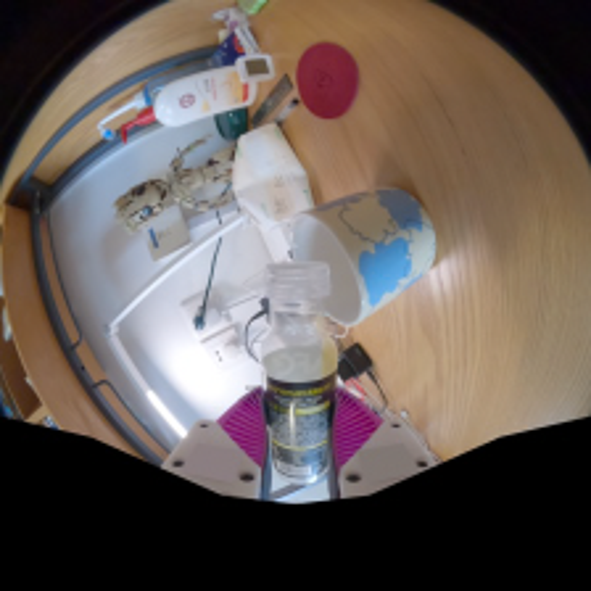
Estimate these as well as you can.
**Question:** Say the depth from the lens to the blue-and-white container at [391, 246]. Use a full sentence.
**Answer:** The estimated depth of the blue-and-white container at [391, 246] from the camera is 12.4cm.

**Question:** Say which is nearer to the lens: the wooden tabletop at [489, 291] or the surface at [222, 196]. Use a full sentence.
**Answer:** Looking at the wooden tabletop at [489, 291] and the surface at [222, 196], the camera sits closer to the wooden tabletop at [489, 291].

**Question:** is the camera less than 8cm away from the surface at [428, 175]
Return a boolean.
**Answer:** False

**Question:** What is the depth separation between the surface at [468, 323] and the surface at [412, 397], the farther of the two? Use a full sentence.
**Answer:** The front-to-back separation from the surface at [468, 323] back to the surface at [412, 397] is 12.7cm.

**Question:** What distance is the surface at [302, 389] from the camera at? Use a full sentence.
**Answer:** The distance from the camera to the surface at [302, 389] is 10.3cm.

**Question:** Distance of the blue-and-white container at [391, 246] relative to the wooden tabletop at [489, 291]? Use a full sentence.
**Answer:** The estimated distance from the blue-and-white container at [391, 246] to the wooden tabletop at [489, 291] is 8.5cm.

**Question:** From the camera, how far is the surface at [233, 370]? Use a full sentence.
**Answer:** Relative to the camera, the surface at [233, 370] sits at a depth of 50.2cm.

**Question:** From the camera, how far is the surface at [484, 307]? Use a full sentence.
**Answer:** From where the picture was taken, the surface at [484, 307] is about 12.8cm away.

